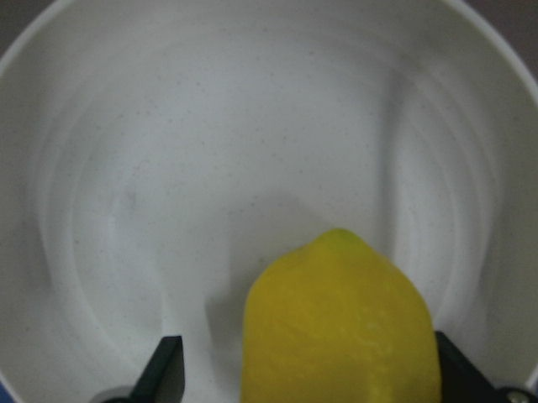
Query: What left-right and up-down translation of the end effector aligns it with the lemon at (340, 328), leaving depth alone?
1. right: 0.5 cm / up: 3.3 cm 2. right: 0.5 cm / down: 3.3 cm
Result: 1.
